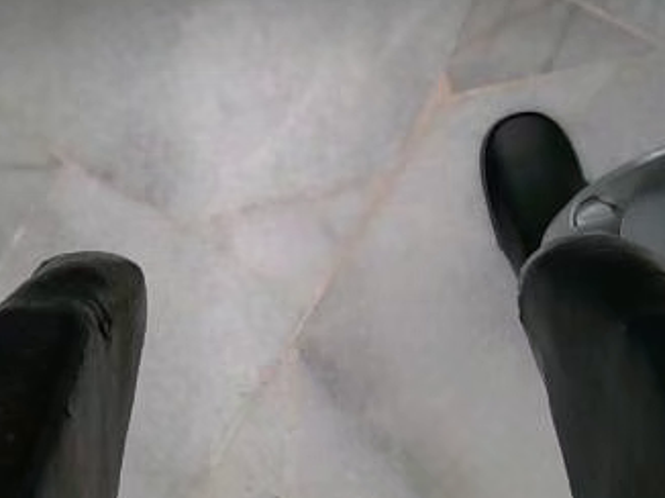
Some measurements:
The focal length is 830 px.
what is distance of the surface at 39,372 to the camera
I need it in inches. The camera is 2.6 in from the surface at 39,372.
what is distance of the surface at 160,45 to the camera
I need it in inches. The camera is 25.4 in from the surface at 160,45.
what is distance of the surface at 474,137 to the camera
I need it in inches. The camera is 24.5 in from the surface at 474,137.
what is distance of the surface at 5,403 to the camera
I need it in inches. The camera is 2.5 in from the surface at 5,403.
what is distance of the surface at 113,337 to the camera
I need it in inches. The camera is 3.2 in from the surface at 113,337.
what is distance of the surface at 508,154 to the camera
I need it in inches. The camera is 23.7 in from the surface at 508,154.
